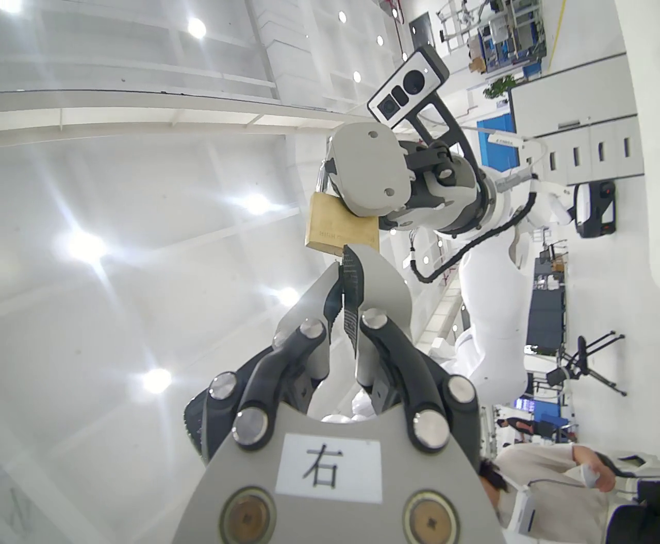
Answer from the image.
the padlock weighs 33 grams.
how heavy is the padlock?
33 grams

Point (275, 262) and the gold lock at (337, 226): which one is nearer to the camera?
gold lock at (337, 226)

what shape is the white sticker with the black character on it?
rectangular

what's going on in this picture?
a gripper is pointing toward a brass padlock held by another robot arm in a bright, high-ceilinged indoor space, with the view turned on its side.

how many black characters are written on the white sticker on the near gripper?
just one

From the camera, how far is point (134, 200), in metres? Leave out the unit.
2.90

